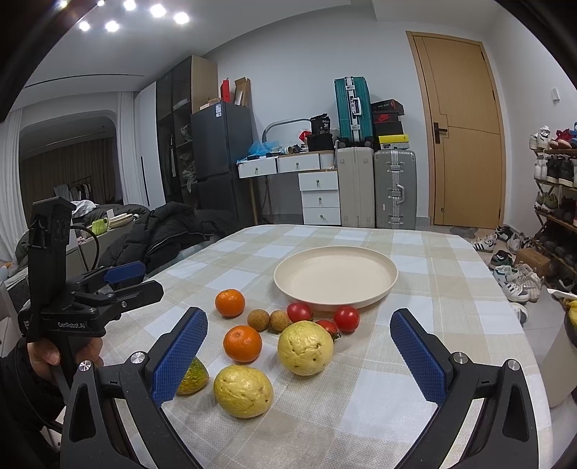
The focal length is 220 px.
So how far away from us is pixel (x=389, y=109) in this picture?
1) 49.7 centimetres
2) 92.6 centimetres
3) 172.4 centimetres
3)
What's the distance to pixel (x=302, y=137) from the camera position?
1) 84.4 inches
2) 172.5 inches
1)
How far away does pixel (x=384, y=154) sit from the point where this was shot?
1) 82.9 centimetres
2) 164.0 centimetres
2)
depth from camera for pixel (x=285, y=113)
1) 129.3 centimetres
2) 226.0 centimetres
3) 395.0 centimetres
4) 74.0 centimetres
2)
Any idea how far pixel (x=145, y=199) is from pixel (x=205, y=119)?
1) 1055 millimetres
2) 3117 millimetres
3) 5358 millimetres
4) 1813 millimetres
4)
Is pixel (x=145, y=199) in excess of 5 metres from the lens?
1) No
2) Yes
1)
